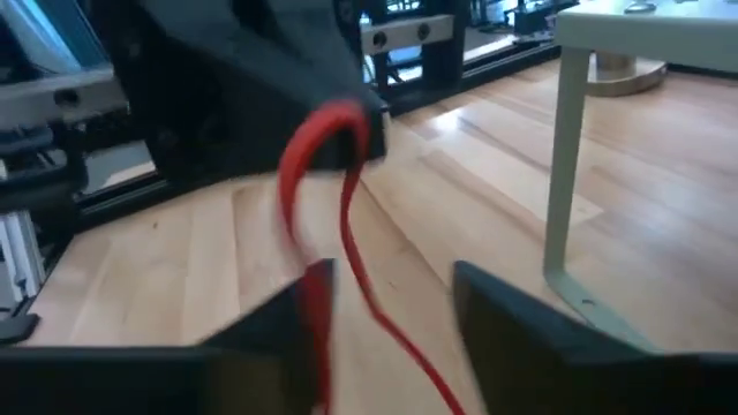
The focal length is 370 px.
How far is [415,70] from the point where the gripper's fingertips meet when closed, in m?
0.113

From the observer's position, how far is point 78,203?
18.27 inches

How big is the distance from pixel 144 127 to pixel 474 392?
0.603 feet

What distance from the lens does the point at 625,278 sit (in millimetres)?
220

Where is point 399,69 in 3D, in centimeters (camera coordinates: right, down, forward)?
(1.6, -6.4, 17.0)

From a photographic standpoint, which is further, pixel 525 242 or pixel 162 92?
pixel 525 242

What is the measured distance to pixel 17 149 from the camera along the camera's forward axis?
112 mm

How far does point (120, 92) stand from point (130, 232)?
0.368 m

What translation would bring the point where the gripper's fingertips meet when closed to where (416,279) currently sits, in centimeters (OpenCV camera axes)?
(2.5, 3.0, 15.0)

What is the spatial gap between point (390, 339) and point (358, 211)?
5.74 inches

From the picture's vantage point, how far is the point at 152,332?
0.277 meters

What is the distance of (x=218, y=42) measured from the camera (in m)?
0.083

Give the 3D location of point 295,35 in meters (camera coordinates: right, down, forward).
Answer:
(-0.016, -0.041, 0.087)

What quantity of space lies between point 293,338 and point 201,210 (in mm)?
399

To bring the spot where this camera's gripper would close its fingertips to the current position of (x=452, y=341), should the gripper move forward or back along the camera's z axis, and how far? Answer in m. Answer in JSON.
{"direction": "forward", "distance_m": 0.104}

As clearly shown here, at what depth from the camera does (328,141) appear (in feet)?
0.211

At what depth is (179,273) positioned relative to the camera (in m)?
0.331

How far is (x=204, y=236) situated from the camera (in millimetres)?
374

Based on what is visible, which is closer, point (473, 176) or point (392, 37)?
point (392, 37)

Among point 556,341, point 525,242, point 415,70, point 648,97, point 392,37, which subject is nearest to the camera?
point 556,341

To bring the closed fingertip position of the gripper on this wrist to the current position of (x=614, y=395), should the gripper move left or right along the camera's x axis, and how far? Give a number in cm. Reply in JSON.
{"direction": "right", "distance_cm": 2.1}

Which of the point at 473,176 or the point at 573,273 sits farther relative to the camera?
the point at 473,176

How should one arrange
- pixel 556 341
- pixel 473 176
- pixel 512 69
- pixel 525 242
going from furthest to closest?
pixel 512 69
pixel 473 176
pixel 525 242
pixel 556 341

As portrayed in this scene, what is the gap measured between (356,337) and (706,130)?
1.143 feet

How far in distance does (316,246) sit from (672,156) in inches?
11.99

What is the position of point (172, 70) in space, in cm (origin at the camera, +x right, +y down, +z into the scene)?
(-5.2, -3.7, 9.9)

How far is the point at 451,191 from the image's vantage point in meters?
0.338
